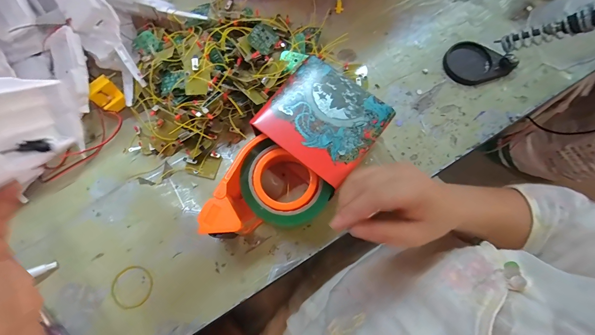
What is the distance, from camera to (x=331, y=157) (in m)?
0.294

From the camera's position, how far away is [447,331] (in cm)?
22.5

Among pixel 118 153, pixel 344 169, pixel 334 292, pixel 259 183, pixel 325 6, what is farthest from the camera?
pixel 325 6

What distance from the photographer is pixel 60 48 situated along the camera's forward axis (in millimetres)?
380

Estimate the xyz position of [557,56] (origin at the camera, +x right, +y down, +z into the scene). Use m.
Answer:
(0.378, -0.162, 0.419)

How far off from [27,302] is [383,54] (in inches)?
18.39

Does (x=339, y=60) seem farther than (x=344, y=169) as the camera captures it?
Yes

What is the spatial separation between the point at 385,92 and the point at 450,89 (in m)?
0.092

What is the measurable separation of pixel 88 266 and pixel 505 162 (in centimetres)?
120.1

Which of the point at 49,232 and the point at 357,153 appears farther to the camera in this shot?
the point at 49,232

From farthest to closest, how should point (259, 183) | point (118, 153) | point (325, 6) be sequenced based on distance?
point (325, 6)
point (118, 153)
point (259, 183)

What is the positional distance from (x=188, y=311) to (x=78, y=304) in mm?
128

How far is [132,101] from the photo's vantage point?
0.384 metres

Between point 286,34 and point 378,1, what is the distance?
0.166m

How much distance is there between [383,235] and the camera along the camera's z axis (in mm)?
233

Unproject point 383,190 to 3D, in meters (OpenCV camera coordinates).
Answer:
(0.068, 0.018, 0.229)

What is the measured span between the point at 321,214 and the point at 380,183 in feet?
0.473

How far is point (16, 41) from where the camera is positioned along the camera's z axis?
365 millimetres

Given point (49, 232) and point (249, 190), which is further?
point (49, 232)

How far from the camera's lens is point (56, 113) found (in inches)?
8.98

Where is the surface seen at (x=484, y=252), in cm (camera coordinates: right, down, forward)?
(17.2, 7.9, 26.5)

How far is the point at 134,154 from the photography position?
394mm

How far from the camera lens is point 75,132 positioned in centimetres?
23.9
